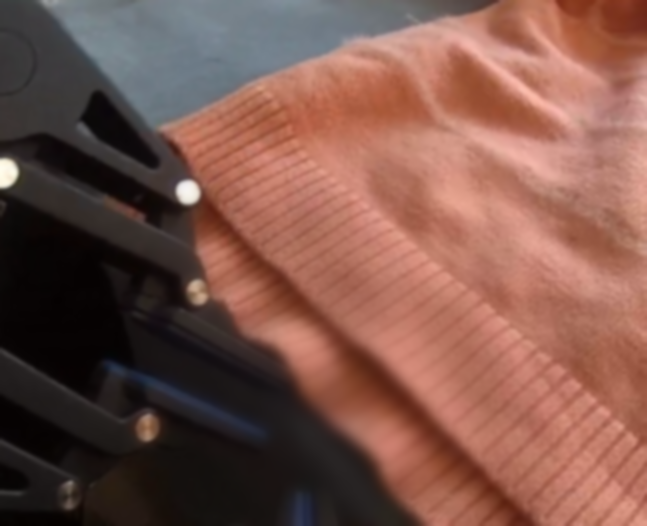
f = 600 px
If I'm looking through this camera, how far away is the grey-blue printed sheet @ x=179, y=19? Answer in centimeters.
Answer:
41.7
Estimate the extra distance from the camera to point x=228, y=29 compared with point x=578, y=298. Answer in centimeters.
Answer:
17.8
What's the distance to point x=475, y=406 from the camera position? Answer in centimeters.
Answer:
18.8
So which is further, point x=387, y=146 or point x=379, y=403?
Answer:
point x=387, y=146
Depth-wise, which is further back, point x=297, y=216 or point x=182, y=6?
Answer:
point x=182, y=6
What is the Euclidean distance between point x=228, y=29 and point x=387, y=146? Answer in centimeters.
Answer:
18.2
